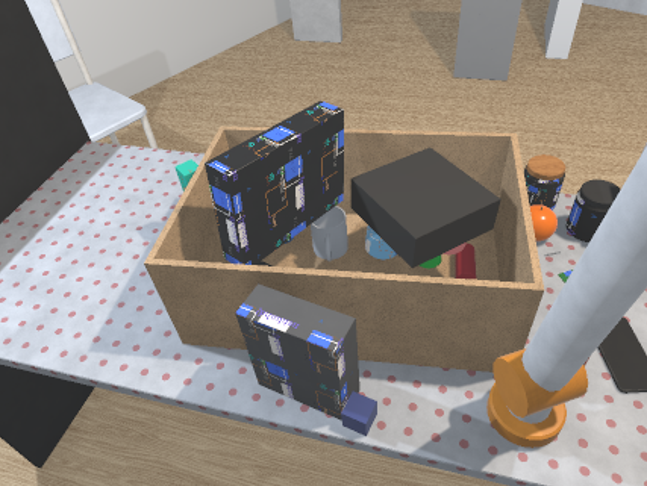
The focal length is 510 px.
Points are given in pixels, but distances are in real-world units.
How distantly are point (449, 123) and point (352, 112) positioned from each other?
527 millimetres

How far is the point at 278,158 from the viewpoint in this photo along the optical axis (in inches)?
33.88

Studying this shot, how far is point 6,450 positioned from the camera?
1.546 meters

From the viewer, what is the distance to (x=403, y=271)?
1039 millimetres

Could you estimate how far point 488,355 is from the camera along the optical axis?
2.713 ft

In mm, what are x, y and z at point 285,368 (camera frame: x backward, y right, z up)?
(-787, -59, -196)

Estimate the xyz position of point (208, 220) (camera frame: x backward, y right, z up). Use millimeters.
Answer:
(-1017, -228, 45)

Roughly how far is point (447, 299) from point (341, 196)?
39.9 centimetres

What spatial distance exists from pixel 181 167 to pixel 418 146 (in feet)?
1.579

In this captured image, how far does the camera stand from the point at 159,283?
83.6 cm

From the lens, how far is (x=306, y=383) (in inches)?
31.01

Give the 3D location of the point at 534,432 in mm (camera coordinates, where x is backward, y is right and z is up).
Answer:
(-744, 314, -282)

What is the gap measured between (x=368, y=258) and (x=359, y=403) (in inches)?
14.16

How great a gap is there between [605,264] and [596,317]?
0.080 m

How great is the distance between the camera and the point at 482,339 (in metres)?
0.801

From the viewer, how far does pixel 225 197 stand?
2.726 feet

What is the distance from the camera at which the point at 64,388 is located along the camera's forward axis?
1.545 meters
